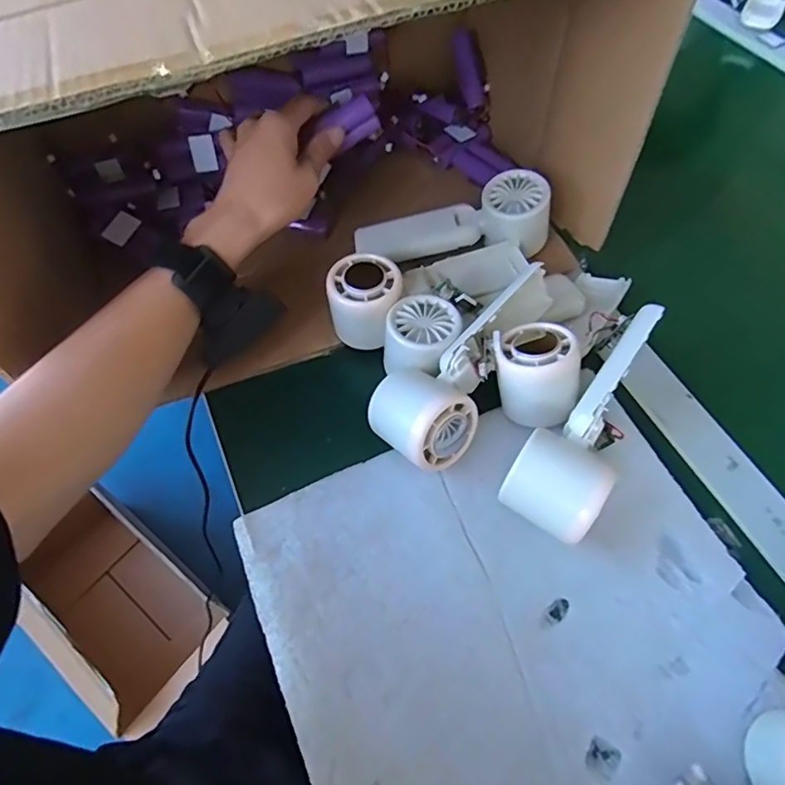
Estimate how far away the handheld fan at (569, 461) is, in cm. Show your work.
Endpoints: (659, 304), (534, 525)
True span ~ 16.6 cm
Span in pixels = sqrt((659 - 534)**2 + (525 - 304)**2) = 254 px
Focal length ~ 540 px
Depth = focal length * true span / span in pixels = 540 * 16.6 / 254 = 35.3 cm
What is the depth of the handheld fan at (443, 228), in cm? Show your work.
Endpoints: (355, 230), (549, 222)
True span ~ 16.9 cm
Span in pixels = sqrt((549 - 355)**2 + (230 - 222)**2) = 194 px
Depth = focal length * true span / span in pixels = 540 * 16.9 / 194 = 47.0 cm
